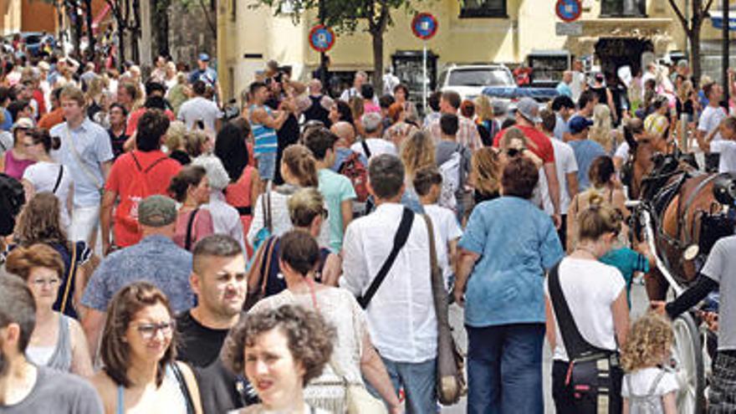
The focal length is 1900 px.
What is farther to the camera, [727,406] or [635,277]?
[635,277]

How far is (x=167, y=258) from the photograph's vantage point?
887 cm

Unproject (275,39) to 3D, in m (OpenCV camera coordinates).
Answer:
(-2.34, -4.24, 48.06)

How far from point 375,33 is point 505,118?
2127 cm

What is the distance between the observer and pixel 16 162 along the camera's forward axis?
13961 mm

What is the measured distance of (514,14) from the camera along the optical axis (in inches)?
1946

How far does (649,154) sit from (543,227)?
7.04 metres

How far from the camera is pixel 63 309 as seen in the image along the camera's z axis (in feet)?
31.5

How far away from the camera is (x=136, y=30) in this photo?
152 feet

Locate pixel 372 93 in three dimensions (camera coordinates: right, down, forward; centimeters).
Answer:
(6, -145, 2419)

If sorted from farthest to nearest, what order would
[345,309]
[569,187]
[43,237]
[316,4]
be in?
[316,4], [569,187], [43,237], [345,309]

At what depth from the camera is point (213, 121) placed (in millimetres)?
21484

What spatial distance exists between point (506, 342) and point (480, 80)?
28220 millimetres

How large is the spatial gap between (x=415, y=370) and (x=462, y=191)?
6.10m

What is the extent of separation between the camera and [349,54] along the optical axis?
48.9 meters

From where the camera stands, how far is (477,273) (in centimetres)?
998

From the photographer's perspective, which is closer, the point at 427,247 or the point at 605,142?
the point at 427,247

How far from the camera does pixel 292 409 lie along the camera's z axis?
5.73 m

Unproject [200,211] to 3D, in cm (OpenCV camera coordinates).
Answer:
(-95, 2, 1077)

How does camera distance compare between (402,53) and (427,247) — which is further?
(402,53)

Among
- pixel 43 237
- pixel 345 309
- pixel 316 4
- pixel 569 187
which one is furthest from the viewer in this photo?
pixel 316 4

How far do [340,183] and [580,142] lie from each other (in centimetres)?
565

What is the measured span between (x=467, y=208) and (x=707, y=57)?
3551cm
